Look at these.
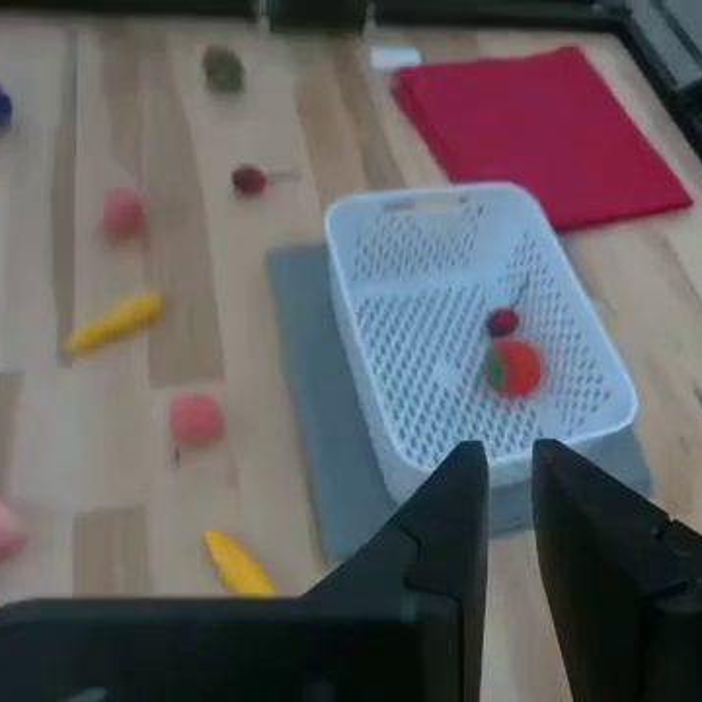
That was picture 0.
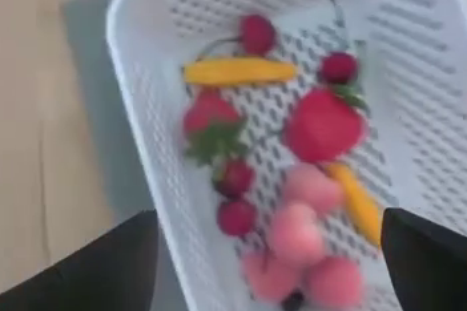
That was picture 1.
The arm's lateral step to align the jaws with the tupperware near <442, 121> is 3.8 inches right.
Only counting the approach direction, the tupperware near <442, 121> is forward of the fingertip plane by 4.4 inches.
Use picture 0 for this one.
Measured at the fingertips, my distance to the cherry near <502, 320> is 14.1 inches.
